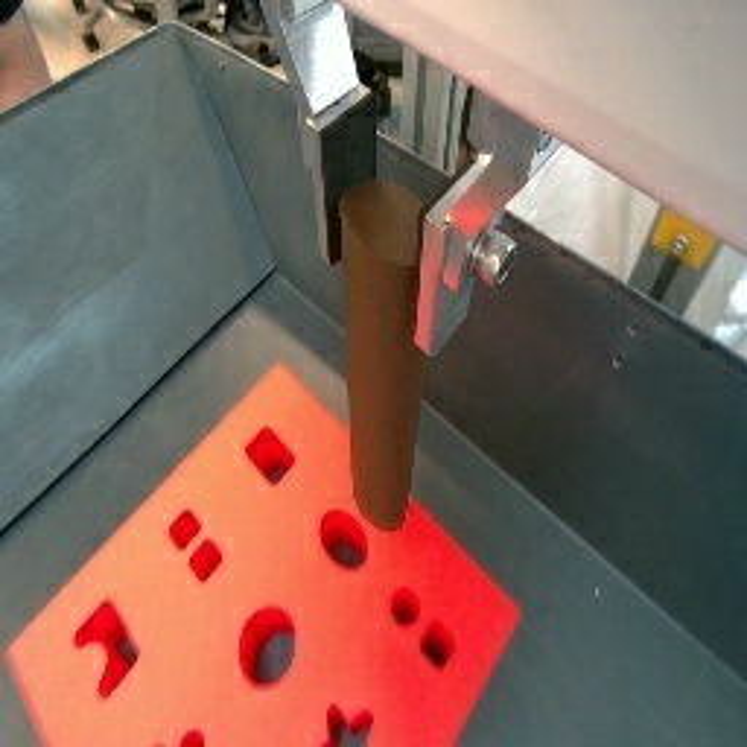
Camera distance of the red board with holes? 11.4 in
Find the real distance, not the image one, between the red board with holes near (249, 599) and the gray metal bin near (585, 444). 9.7 in
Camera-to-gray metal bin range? 12.8 in
